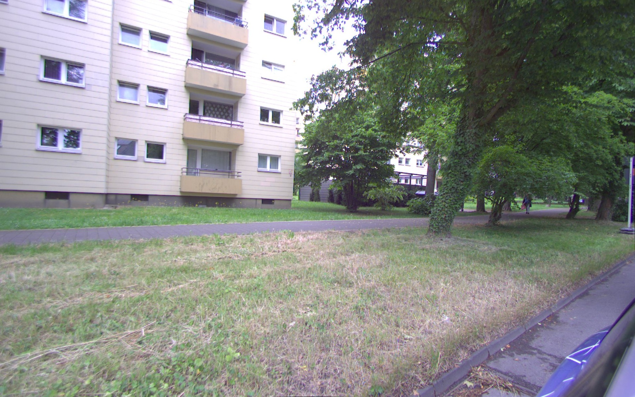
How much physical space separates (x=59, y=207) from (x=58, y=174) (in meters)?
1.44

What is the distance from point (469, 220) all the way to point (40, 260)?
1567 cm

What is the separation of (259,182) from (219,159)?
2.64 m

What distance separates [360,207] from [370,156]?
6.38 m

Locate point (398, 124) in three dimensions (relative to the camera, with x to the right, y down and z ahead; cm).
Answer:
(282, -225, 1086)

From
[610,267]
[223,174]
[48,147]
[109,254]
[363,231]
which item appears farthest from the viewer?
[223,174]

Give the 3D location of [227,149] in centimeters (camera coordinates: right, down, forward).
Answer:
(-496, -255, 1905)

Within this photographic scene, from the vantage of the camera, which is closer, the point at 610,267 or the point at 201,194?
the point at 610,267

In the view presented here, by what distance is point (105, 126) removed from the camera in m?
14.1

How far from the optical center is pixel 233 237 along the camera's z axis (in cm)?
796

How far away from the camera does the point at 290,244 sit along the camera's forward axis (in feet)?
22.2

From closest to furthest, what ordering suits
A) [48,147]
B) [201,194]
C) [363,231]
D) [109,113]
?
1. [363,231]
2. [48,147]
3. [109,113]
4. [201,194]

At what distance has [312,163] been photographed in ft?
68.7

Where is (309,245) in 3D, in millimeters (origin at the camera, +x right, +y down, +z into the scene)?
(-88, 1033, 6980)

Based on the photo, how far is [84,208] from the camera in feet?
42.7

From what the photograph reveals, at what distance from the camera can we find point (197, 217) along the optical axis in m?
11.5

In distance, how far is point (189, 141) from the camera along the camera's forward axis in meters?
17.1

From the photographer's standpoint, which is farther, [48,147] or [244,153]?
[244,153]

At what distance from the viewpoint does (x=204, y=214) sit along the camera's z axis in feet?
44.4

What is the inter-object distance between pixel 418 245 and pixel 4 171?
49.8 ft

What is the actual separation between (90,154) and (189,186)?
170 inches

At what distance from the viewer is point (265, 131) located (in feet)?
62.9

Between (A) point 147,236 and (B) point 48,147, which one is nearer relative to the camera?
(A) point 147,236
